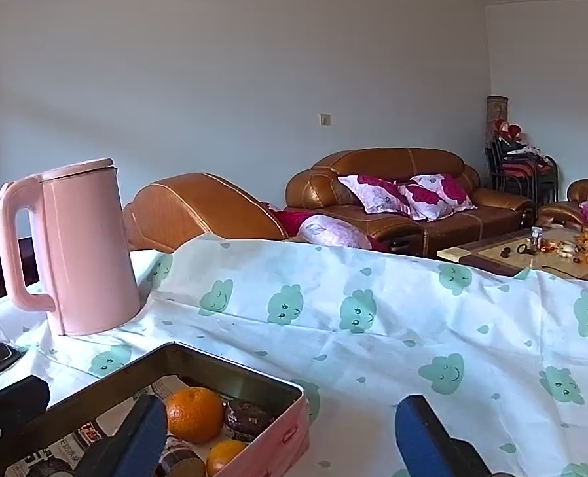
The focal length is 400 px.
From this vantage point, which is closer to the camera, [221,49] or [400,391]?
[400,391]

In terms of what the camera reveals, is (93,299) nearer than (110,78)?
Yes

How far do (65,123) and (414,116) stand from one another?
9.699 ft

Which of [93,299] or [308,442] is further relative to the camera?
[93,299]

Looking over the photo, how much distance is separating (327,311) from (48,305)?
354 mm

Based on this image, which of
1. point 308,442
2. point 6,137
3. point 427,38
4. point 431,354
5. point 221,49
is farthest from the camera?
point 427,38

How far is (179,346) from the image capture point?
0.340 meters

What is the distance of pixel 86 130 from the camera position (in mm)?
2153

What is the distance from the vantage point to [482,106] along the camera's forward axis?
13.785 feet

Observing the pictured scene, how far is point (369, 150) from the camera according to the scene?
315.3 centimetres

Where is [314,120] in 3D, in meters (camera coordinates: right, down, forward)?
(0.163, -0.921, 3.041)

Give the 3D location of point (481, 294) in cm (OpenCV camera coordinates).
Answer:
(21.4, 5.8, 42.0)

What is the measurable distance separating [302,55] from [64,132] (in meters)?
1.803

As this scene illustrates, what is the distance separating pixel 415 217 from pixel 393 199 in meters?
0.217

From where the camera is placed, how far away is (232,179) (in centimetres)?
274.5

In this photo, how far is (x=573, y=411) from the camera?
10.49 inches

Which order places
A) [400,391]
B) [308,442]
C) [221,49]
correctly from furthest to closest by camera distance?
[221,49], [400,391], [308,442]

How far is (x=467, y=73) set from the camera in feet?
13.035

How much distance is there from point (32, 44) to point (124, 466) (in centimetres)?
266.7

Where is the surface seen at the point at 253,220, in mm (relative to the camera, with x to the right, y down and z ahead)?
(-145, -66, 1432)

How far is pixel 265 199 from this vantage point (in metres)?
2.910

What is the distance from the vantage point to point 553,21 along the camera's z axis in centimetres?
333.1

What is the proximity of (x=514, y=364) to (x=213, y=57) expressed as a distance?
2681mm
